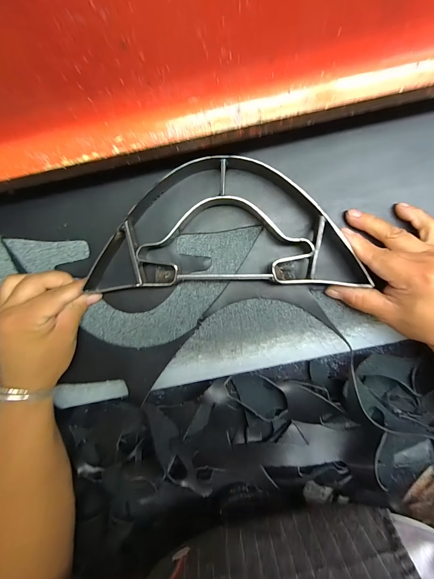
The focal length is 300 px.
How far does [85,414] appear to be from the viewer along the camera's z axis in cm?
36.4

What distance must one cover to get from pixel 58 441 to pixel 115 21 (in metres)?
0.347

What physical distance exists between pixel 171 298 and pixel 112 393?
0.404 ft

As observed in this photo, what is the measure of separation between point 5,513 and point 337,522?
28.6 centimetres

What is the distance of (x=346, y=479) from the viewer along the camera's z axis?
1.078 ft

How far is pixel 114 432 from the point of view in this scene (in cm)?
35.3

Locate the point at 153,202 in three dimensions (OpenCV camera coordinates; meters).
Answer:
(-0.065, -0.090, 0.313)

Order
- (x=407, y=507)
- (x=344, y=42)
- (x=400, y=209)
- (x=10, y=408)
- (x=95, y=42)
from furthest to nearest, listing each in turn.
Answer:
(x=407, y=507) → (x=400, y=209) → (x=10, y=408) → (x=344, y=42) → (x=95, y=42)

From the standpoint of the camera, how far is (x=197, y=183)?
1.033 feet

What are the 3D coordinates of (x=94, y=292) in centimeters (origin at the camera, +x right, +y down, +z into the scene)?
(-12.7, 0.3, 31.5)

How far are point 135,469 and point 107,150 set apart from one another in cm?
32.5

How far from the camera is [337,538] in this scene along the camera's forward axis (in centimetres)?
22.5

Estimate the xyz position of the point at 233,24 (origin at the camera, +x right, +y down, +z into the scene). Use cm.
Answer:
(0.9, -15.1, 17.3)

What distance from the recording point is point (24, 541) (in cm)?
27.5

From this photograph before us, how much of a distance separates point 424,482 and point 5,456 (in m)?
0.432

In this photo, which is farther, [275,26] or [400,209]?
[400,209]

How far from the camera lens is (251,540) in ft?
0.787

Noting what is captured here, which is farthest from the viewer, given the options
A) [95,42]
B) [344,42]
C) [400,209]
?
[400,209]

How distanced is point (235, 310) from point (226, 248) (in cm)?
6.7

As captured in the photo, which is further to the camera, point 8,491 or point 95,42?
point 8,491

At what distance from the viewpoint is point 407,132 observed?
12.06 inches

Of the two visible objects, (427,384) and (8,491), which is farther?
(427,384)

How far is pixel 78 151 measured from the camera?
0.249 m
